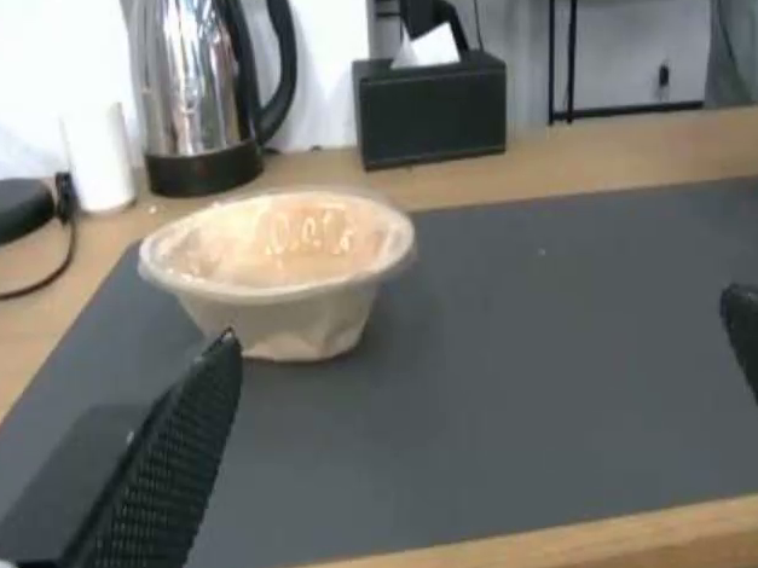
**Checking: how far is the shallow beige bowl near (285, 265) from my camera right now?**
approx. 48 centimetres

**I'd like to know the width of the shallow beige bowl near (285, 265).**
approx. 17 centimetres

